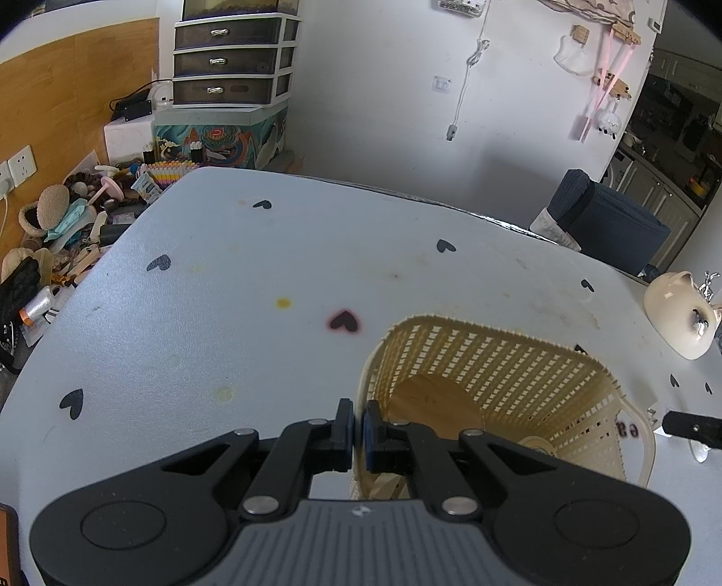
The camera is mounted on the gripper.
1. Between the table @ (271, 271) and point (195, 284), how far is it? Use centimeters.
8.2 cm
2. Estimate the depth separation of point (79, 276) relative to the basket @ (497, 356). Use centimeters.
30.9 cm
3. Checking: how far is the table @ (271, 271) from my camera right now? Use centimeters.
34.2 cm
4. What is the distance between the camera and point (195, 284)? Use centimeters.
31.2 cm
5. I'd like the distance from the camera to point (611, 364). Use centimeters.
34.5 cm
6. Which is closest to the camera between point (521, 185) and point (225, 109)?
point (225, 109)
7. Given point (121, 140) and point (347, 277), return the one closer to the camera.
point (347, 277)
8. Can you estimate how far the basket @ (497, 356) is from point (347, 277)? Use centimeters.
19.3 cm
